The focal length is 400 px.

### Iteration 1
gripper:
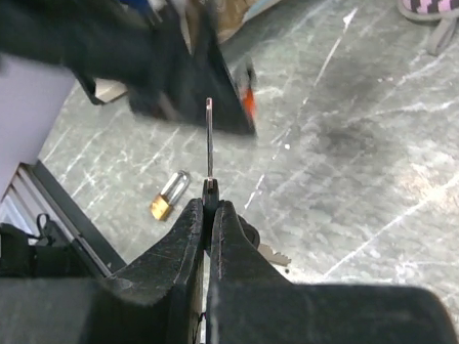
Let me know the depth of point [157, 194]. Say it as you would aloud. Fifty-eight centimetres.

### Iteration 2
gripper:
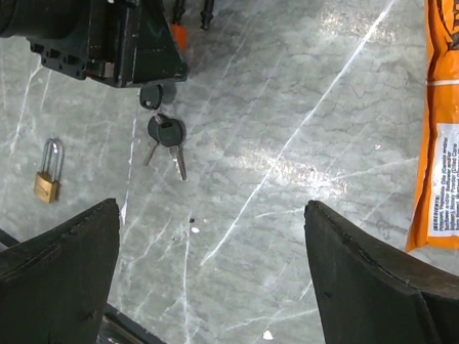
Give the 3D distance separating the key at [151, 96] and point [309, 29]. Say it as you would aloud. Fifteen centimetres.

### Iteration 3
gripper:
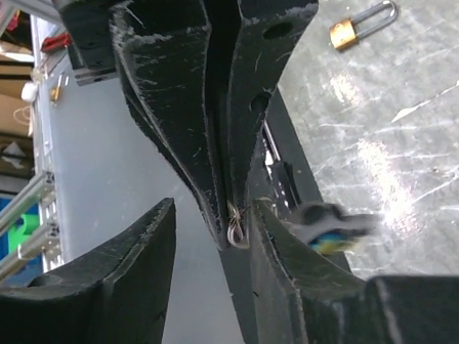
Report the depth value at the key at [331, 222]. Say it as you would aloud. Eighteen centimetres.
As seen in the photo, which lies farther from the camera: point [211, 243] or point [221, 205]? Point [211, 243].
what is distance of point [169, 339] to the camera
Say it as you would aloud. Fifty-six centimetres.

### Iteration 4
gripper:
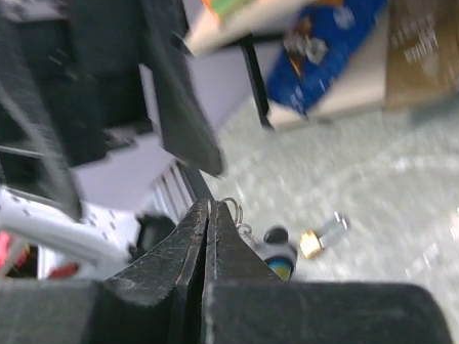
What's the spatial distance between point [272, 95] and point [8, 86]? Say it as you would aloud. Fifty-nine centimetres.
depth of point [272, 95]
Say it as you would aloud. Seventy-three centimetres.
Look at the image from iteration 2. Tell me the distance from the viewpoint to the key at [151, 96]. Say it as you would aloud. Thirty-five centimetres.

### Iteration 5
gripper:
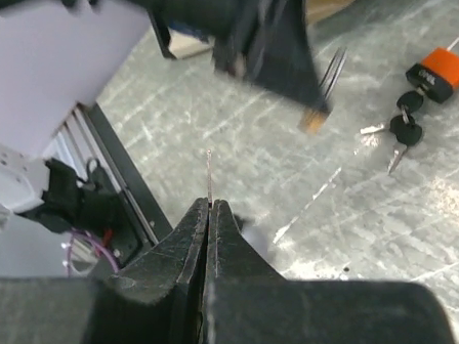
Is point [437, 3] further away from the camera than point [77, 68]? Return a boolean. False
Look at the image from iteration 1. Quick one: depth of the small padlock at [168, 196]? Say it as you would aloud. Fifty-six centimetres.
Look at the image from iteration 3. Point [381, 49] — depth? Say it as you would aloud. Forty-three centimetres.

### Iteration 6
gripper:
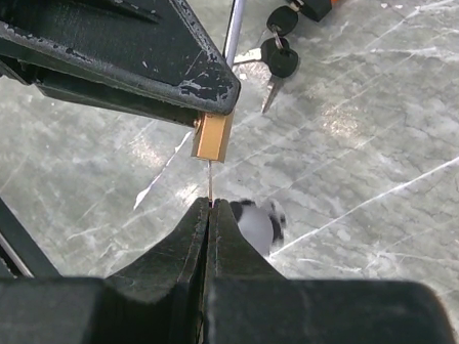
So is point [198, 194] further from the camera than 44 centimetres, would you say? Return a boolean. False
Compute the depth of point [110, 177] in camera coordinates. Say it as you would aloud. Thirty-eight centimetres.
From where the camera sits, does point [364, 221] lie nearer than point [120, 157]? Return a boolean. True
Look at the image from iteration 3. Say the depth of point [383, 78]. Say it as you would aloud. Forty-two centimetres.
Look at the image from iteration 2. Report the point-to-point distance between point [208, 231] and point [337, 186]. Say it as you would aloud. Twelve centimetres.
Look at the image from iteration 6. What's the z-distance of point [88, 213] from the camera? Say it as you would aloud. Thirty-nine centimetres.
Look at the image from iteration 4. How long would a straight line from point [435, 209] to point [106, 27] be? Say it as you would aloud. Forty-two centimetres.
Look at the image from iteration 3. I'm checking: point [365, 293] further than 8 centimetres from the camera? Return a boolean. False
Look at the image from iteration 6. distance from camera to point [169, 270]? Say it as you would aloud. Eight centimetres.
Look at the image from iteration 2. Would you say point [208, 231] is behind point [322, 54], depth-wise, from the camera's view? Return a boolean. True
